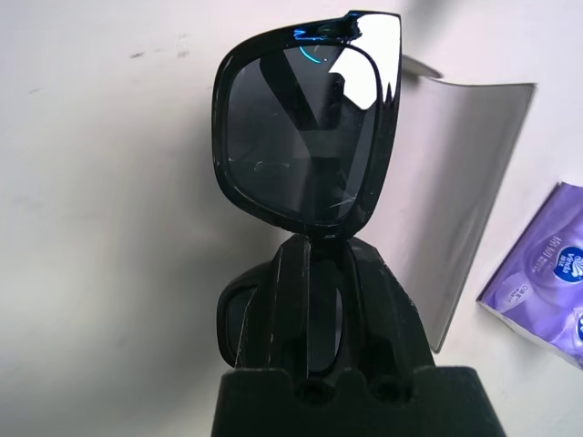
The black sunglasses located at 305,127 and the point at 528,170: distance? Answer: ~9.6 in
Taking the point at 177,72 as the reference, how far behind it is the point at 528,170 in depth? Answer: ~4.7 in
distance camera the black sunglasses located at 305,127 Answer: ~4.1 in
